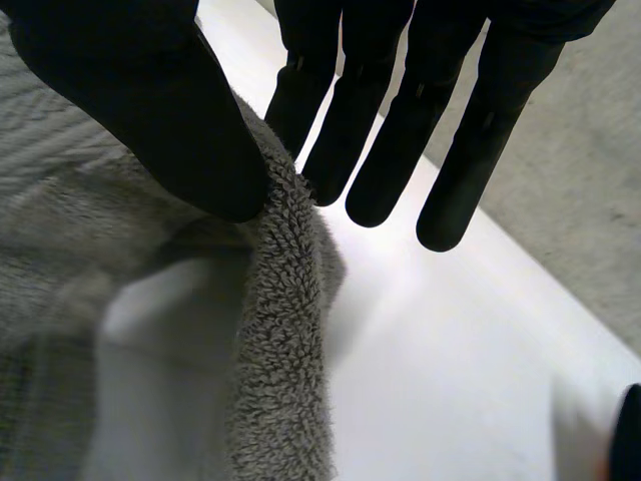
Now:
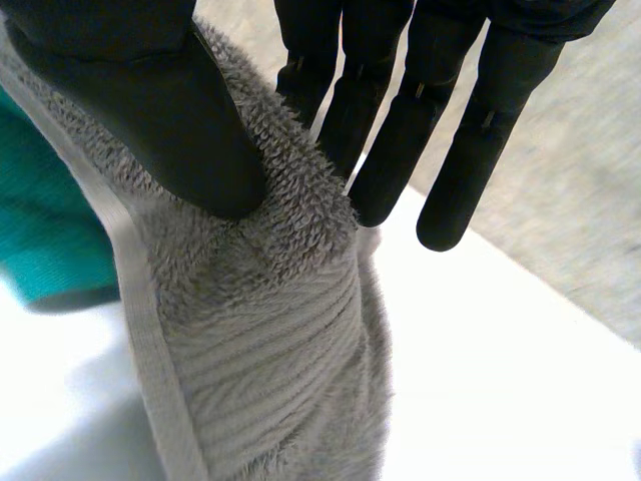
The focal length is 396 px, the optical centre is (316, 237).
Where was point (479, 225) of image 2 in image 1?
hidden
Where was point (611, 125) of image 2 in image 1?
[616, 84]
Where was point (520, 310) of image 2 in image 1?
[483, 269]
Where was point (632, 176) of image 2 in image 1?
[627, 142]
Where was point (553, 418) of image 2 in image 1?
[481, 375]
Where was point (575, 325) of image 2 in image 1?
[540, 288]
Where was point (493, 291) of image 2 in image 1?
[459, 248]
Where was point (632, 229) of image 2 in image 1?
[617, 198]
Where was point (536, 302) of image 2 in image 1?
[505, 262]
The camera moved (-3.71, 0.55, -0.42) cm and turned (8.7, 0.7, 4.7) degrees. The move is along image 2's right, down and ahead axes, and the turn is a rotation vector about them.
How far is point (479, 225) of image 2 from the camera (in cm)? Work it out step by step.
In image 1: hidden, so can't triangulate
Estimated depth: about 58.8 cm
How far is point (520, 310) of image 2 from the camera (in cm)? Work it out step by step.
In image 1: (483, 269)
Lens distortion: small
Corrected for the turn = (483, 269) rotated by (-8.7, -0.7, -4.7) degrees = (485, 316)
Disparity in x = 485 - 520 = -35 px
Pixels from centre = 485 - 316 = 169 px
Depth = (focal length * move right - pixels from centre * move ahead) / disparity = (396 * (-3.71) - 169 * (-0.42)) / (-35) = (-1469.16 - (-70.98)) / (-35) = -1398.18 / (-35) = 39.9 cm
